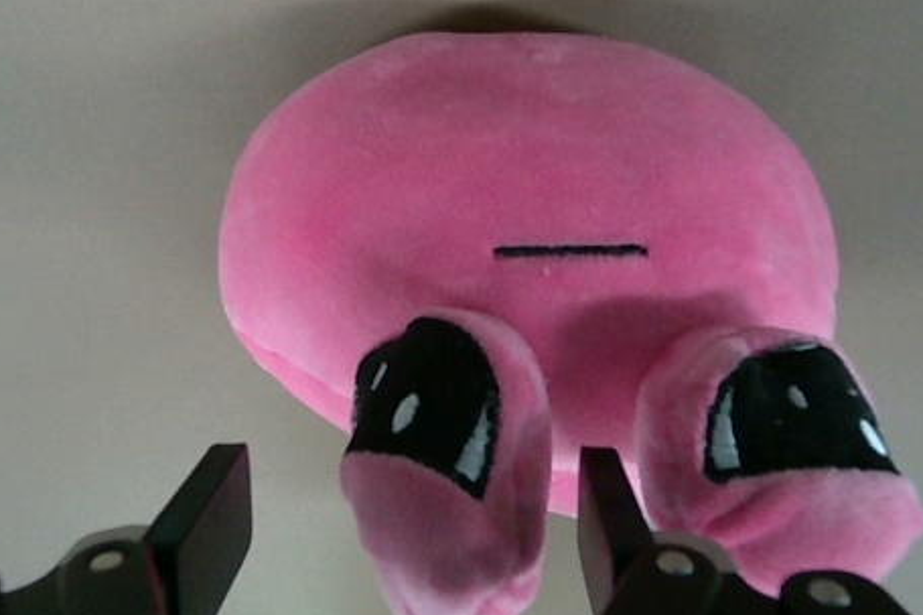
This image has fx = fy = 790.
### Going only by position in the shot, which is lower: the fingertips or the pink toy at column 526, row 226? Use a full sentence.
The fingertips are lower in the shot.

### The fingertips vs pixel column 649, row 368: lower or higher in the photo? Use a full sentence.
In the photo, the fingertips appear lower than pixel column 649, row 368.

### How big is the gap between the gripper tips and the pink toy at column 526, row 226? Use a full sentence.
The Euclidean distance from the gripper fingertips to the pink toy at column 526, row 226 is 0.067 m.

